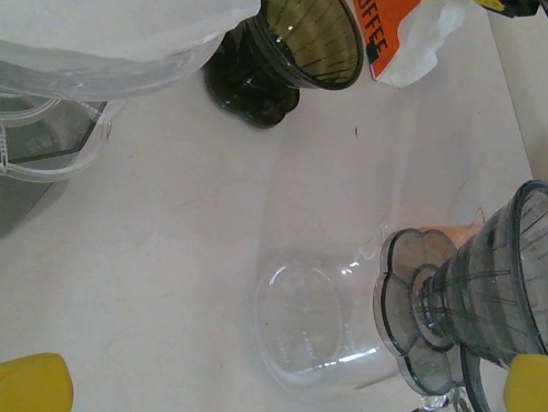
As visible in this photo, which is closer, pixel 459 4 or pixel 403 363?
pixel 403 363

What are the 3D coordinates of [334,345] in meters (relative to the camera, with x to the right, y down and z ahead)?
(0.048, 0.112, 0.346)

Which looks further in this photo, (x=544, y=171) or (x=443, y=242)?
(x=544, y=171)

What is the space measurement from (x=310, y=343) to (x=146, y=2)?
11.22 inches

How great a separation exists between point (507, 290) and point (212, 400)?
0.617 ft

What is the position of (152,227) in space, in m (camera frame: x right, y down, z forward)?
(-0.077, 0.014, 0.278)

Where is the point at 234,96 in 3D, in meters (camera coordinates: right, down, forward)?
(-0.030, -0.084, 0.337)

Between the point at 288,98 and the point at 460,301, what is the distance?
0.754 feet

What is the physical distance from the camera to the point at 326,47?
13.66 inches

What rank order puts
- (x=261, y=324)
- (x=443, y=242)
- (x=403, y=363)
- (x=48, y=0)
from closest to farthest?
(x=48, y=0), (x=403, y=363), (x=443, y=242), (x=261, y=324)

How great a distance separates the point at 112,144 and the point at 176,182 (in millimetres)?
47

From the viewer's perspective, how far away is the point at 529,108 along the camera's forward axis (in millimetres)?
773

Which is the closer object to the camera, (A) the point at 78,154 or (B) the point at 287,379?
(A) the point at 78,154

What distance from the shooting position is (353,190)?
41.4cm

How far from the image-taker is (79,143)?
167 millimetres

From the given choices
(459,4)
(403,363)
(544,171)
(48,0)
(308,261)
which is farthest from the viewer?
(544,171)

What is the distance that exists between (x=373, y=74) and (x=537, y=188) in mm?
314

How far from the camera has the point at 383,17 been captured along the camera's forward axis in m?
0.468

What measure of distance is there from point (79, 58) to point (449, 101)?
0.595 metres

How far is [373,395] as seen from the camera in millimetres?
358

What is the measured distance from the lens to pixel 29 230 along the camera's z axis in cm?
23.4

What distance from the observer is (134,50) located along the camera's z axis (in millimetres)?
88

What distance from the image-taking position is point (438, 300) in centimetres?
22.0
